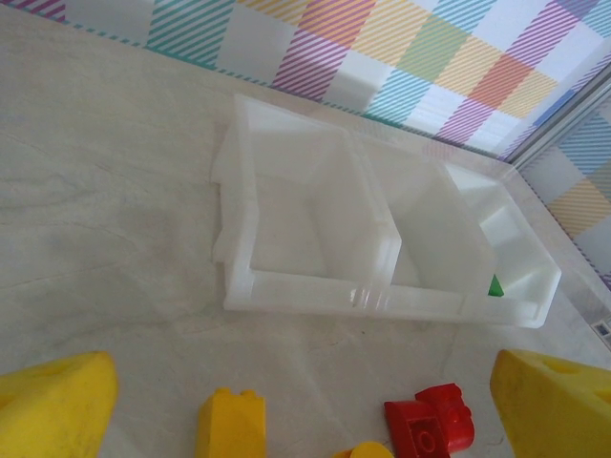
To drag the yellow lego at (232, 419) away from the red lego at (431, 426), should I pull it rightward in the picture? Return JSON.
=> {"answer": "no"}
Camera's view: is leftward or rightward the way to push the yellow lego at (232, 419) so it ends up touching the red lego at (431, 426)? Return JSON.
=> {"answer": "rightward"}
